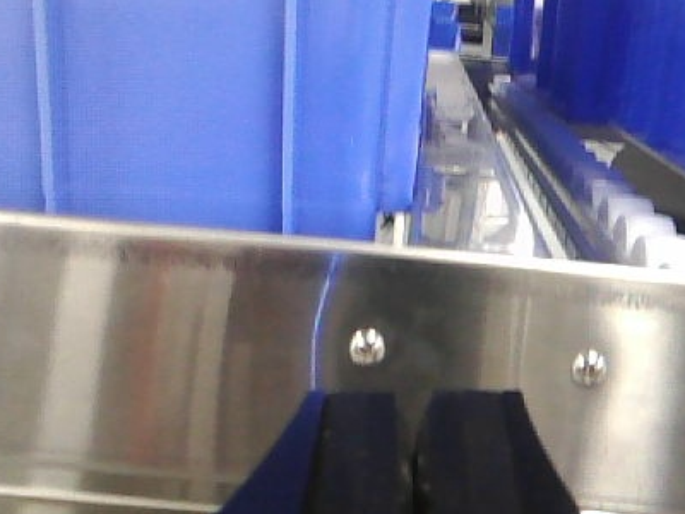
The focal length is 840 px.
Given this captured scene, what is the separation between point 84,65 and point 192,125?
0.032m

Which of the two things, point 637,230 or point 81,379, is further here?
point 637,230

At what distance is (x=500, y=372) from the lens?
0.768 ft

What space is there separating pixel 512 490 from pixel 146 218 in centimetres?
17.7

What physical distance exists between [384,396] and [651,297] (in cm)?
12.6

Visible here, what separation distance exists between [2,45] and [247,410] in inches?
4.59

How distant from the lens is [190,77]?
0.755 feet

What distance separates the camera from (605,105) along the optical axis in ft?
2.182

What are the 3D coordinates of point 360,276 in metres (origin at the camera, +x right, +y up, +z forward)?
(0.005, -0.005, 0.229)

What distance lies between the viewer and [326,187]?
0.248 m

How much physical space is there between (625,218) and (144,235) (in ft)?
0.729

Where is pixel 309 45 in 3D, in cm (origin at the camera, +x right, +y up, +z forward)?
(-0.9, 5.7, 22.6)

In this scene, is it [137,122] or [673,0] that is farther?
[673,0]

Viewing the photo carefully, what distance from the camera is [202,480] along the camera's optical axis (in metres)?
0.241

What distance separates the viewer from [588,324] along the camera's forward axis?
0.737 ft

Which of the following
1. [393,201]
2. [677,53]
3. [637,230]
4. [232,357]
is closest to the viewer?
[232,357]

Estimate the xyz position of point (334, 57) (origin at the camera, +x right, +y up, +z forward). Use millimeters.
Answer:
(-2, 57, 240)

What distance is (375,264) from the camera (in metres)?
0.224

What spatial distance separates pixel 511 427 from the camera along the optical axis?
101mm

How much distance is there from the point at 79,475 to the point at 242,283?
0.073 m

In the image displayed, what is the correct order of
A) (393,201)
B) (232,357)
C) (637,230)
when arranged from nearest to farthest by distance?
(232,357) < (393,201) < (637,230)

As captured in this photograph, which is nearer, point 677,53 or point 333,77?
point 333,77

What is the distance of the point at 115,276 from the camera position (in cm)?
21.9
